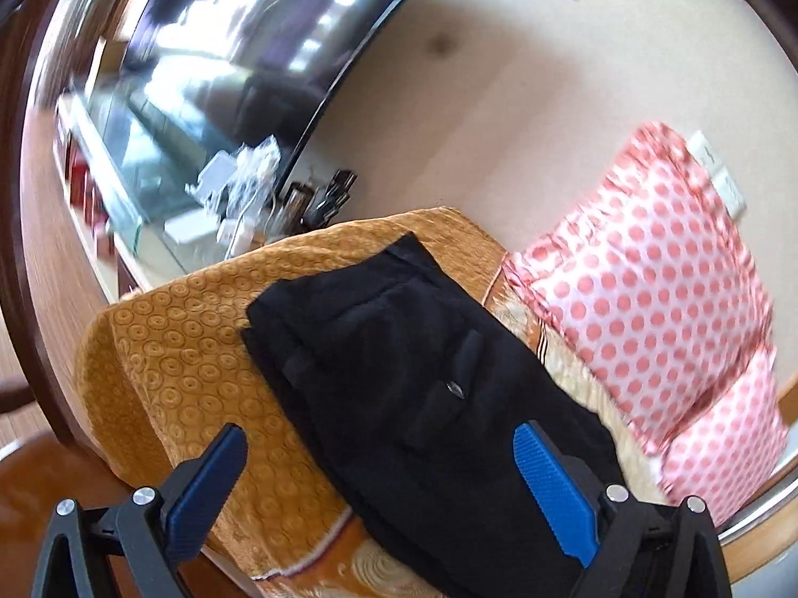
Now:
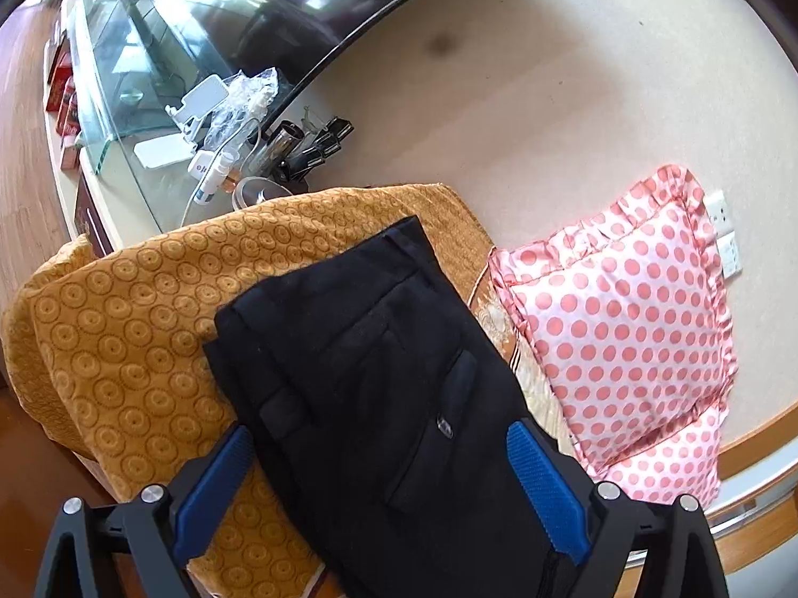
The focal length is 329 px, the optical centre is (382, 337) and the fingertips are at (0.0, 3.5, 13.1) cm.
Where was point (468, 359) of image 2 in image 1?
[474, 335]
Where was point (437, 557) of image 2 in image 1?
[463, 505]
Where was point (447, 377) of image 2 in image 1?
[453, 351]
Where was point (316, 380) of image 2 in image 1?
[323, 341]
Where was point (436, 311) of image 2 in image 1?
[436, 301]
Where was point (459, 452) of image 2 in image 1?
[473, 411]
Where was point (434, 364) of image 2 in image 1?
[438, 340]
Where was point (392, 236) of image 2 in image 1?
[390, 249]
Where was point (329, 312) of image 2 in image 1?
[333, 299]
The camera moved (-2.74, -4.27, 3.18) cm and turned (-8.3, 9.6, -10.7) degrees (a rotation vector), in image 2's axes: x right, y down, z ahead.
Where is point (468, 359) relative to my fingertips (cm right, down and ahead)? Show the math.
In image 1: (474, 335)
Lens distortion: small
Corrected for the turn = (474, 335) rotated by (8.3, -9.6, 10.7) degrees = (421, 300)
Disparity in y = 300 - 359 = -59 px
Pixels from centre = 300 - 337 = -37 px
Depth = (focal length · move down - pixels from centre · move ahead) / disparity = (329 · (-4.27) - (-37) · 3.18) / (-59) = (-1404.83 - (-117.66)) / (-59) = -1287.17 / (-59) = 21.8 cm
Right of the camera = (x - centre x) · depth / focal length = (468 - 382) · 21.8 / 329 = 5.7 cm
Down from the camera = (y - centre y) · depth / focal length = (359 - 337) · 21.8 / 329 = 1.5 cm
From the fingertips = (right, down, depth) - fingertips = (5.7, 1.5, 21.8) - (0.0, 3.5, 13.1) = (5.7, -2.0, 8.7) cm
Would closing now pinch that exact spot? no
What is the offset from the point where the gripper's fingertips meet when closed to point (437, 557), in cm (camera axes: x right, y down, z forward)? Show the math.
In image 1: (463, 505)
Lens distortion: too large to triangulate
Depth ≈ 13.8 cm
Right of the camera ≈ 2.8 cm
Down from the camera ≈ 11.2 cm
From the fingertips = (right, down, depth) - fingertips = (2.8, 11.2, 13.8) - (0.0, 3.5, 13.1) = (2.8, 7.7, 0.7) cm
Would closing now pinch that exact spot? no
